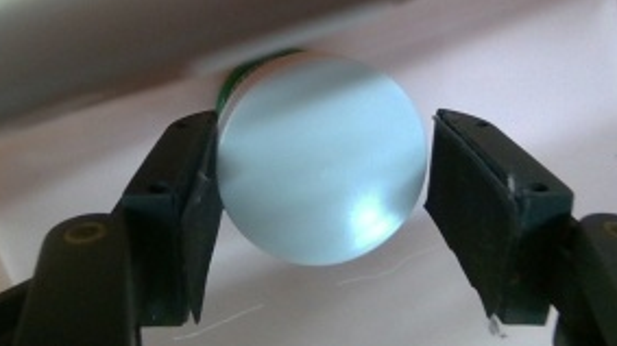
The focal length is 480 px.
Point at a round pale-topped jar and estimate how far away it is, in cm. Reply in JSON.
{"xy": [321, 159], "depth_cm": 8.3}
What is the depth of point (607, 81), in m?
0.153
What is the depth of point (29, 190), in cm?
13.2
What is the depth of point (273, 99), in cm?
8.1
